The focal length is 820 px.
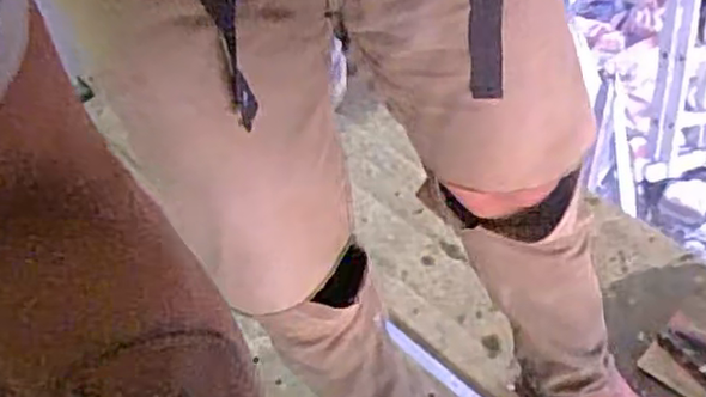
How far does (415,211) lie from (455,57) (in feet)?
2.817

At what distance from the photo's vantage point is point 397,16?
2.002ft

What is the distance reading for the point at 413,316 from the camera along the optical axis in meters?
1.360

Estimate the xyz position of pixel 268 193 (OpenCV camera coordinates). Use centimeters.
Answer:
(-6.7, -0.5, 67.3)

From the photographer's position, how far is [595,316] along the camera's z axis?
1.052 metres

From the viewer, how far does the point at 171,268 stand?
12.34 inches

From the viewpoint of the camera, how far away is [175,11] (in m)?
0.549

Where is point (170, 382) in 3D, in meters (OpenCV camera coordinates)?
(-0.064, 0.065, 0.297)

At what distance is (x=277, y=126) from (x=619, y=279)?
910 millimetres

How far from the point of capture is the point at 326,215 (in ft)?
2.387

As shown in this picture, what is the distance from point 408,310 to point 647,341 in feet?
1.255

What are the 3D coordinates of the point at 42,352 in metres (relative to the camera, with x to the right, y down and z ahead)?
(-0.104, 0.052, 0.287)

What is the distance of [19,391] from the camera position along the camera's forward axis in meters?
0.281

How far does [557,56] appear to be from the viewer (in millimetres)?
717

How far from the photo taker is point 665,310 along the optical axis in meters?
1.259
